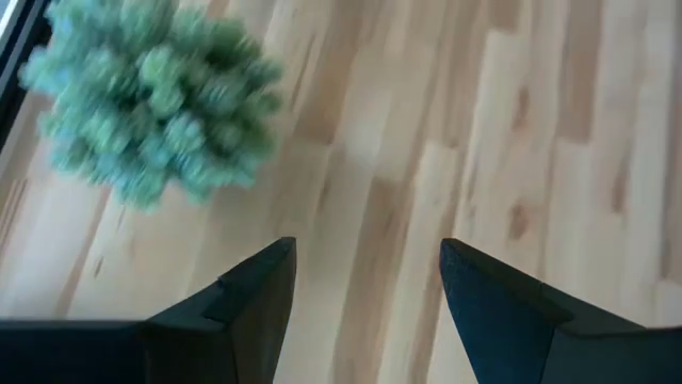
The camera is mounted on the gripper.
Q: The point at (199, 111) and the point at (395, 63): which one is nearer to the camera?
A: the point at (199, 111)
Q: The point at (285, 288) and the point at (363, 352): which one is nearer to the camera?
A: the point at (285, 288)
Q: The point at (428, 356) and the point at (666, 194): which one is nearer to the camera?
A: the point at (428, 356)
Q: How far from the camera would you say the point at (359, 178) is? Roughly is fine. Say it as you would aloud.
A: thirteen inches
